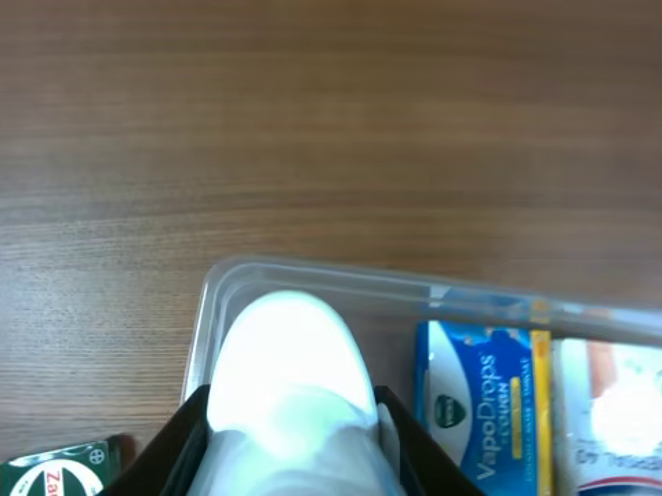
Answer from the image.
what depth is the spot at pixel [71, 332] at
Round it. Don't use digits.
Twelve inches
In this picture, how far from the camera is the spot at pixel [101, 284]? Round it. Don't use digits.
Twelve inches
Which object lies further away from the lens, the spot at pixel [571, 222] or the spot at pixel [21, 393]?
The spot at pixel [571, 222]
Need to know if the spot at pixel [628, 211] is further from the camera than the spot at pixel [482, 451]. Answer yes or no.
Yes
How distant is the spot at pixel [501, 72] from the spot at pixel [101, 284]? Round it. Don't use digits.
Fourteen inches
